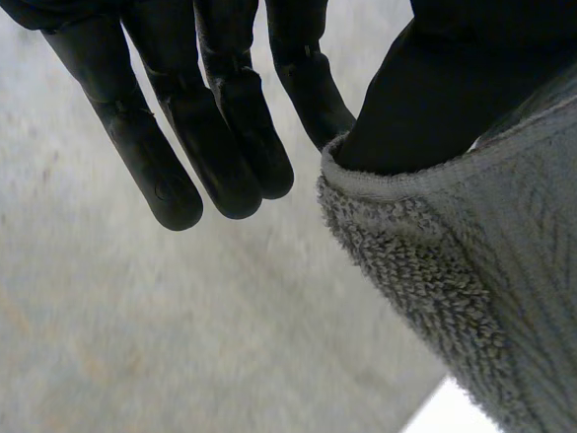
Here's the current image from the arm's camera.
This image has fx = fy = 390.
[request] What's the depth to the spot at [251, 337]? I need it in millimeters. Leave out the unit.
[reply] 684
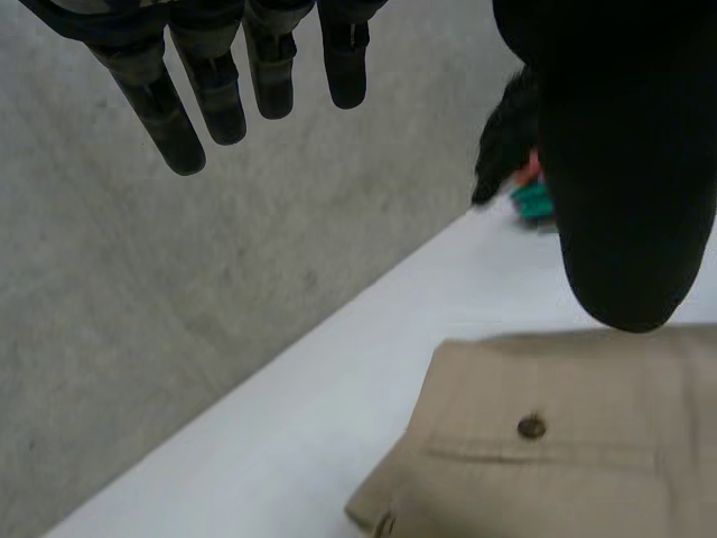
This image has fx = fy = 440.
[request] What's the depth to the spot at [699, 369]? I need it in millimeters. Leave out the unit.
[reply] 294
